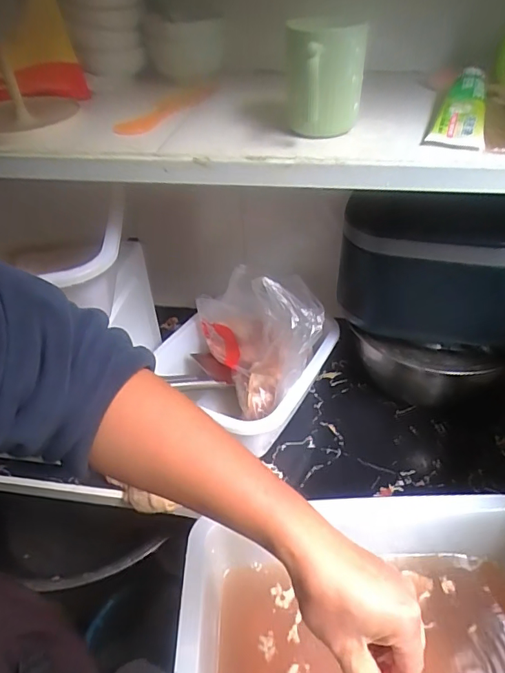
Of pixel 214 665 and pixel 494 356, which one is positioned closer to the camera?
pixel 214 665

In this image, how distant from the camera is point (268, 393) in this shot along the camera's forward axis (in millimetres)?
731

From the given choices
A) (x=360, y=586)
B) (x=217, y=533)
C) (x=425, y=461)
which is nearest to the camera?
(x=360, y=586)

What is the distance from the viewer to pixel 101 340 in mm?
359

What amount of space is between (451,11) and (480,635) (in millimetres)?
593

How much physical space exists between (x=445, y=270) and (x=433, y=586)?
14.26 inches

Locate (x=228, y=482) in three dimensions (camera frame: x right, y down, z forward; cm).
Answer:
(-1.7, 10.6, 35.1)

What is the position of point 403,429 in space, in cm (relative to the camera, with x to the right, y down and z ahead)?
(24.0, 14.9, 77.1)

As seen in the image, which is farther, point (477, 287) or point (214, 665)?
point (477, 287)

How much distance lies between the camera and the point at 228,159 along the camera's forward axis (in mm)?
447

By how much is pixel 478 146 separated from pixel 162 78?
357 millimetres

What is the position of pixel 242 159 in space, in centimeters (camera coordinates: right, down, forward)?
(-0.9, -16.2, 44.3)

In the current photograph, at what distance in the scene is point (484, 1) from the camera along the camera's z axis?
0.41m

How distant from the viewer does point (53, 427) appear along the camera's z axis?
329 millimetres

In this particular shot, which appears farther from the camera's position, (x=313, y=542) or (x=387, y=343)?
(x=387, y=343)

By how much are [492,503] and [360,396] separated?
0.33m

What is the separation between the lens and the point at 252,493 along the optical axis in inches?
13.73

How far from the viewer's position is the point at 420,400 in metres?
0.76

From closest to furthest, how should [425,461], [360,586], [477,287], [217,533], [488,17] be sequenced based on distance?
[360,586] → [488,17] → [217,533] → [477,287] → [425,461]

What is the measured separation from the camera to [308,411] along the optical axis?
2.671 ft

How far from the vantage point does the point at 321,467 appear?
74.6 cm

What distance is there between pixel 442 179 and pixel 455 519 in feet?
1.16

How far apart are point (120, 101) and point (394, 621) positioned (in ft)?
2.14
